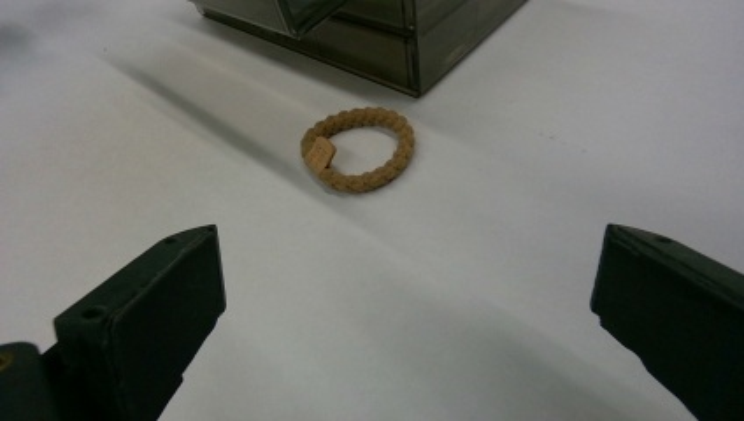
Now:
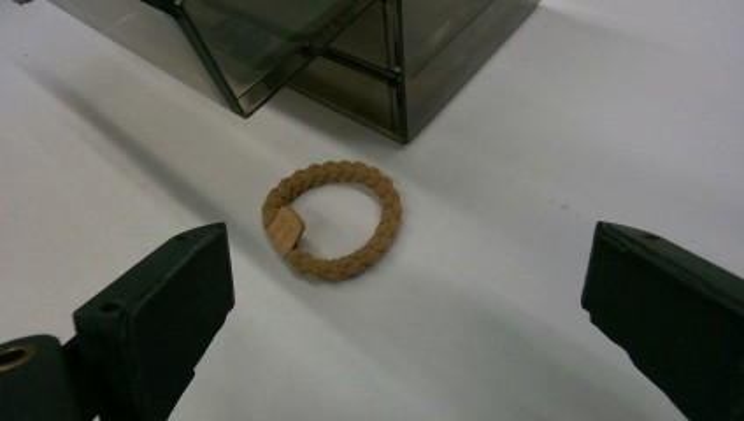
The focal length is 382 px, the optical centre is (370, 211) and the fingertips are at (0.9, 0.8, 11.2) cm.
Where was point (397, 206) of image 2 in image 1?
[410, 137]
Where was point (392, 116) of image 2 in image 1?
[407, 72]
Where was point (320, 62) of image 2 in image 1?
[347, 32]
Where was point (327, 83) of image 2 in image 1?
[352, 54]
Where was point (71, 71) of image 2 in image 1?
[141, 58]
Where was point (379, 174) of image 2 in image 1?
[397, 115]
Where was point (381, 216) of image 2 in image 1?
[398, 144]
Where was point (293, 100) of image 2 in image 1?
[324, 70]
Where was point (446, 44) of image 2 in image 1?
[452, 12]
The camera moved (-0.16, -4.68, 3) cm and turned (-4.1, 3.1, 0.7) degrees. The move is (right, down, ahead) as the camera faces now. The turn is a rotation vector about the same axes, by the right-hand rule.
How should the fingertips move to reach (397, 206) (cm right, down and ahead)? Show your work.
Match in image 1: (410, 137)
Lens distortion: small
With the camera's turn undone = (410, 137) rotated by (4.1, -3.1, -0.7) degrees = (389, 108)
Disparity in y = 108 - 206 = -98 px
Pixels from centre = 108 - 211 = -103 px
Depth = (focal length * move down - pixels from centre * move ahead) / disparity = (382 * (-4.68) - (-103) * 3) / (-98) = (-1787.76 - (-309)) / (-98) = -1478.76 / (-98) = 15.1 cm
Right of the camera = (x - centre x) * depth / focal length = (397 - 370) * 15.1 / 382 = 1.1 cm
Down from the camera = (y - centre y) * depth / focal length = (206 - 211) * 15.1 / 382 = -0.2 cm
From the fingertips = (right, down, depth) - fingertips = (1.1, -0.2, 15.1) - (0.9, 0.8, 11.2) = (0.2, -1.0, 3.9) cm
Between the fingers? no
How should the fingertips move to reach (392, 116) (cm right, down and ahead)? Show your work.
Match in image 1: (407, 72)
Lens distortion: small
With the camera's turn undone = (407, 72) rotated by (4.1, -3.1, -0.7) degrees = (385, 40)
Disparity in y = 40 - 116 = -76 px
Pixels from centre = 40 - 211 = -171 px
Depth = (focal length * move down - pixels from centre * move ahead) / disparity = (382 * (-4.68) - (-171) * 3) / (-76) = (-1787.76 - (-513)) / (-76) = -1274.76 / (-76) = 16.8 cm
Right of the camera = (x - centre x) * depth / focal length = (392 - 370) * 16.8 / 382 = 1.0 cm
Down from the camera = (y - centre y) * depth / focal length = (116 - 211) * 16.8 / 382 = -4.2 cm
From the fingertips = (right, down, depth) - fingertips = (1.0, -4.2, 16.8) - (0.9, 0.8, 11.2) = (0.1, -5.0, 5.6) cm
Between the fingers? no
